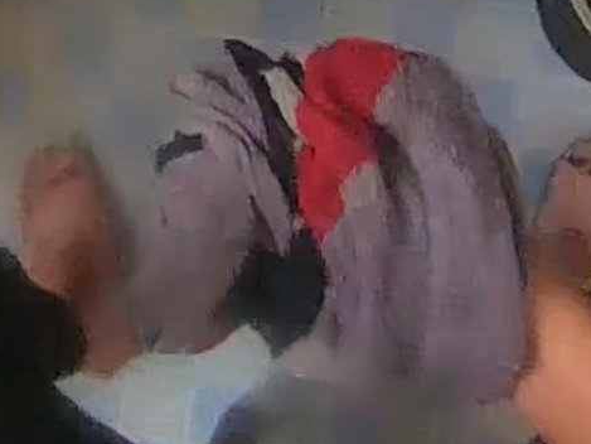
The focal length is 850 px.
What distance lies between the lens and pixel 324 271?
0.416 m

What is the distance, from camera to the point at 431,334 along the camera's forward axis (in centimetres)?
41.1

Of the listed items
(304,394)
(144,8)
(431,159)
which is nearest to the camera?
(431,159)

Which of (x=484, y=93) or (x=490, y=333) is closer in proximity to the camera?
(x=490, y=333)

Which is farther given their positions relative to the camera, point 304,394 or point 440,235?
point 304,394

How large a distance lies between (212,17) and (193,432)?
0.455 m

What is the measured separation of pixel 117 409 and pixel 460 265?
0.609 m

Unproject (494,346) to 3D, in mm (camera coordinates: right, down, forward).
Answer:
(90, 57, 405)

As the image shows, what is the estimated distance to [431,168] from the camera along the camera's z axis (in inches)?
15.27

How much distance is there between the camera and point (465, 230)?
0.392 m

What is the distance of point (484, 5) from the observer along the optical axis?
0.894 metres

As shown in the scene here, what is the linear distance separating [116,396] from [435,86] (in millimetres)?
633

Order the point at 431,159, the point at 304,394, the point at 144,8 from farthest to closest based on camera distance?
the point at 144,8 → the point at 304,394 → the point at 431,159

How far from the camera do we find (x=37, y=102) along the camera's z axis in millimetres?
974

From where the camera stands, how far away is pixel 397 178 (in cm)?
39.5

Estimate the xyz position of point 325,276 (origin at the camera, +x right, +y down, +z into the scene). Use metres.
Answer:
(0.014, 0.026, 0.418)

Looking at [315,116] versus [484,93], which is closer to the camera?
[315,116]

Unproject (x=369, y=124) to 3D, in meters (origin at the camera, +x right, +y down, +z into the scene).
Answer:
(0.033, -0.044, 0.387)

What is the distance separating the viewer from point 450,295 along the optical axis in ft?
1.318

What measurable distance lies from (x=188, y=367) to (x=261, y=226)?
0.553m

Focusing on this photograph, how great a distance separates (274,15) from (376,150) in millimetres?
565

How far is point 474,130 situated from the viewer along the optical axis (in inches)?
15.27

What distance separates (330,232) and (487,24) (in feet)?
1.864
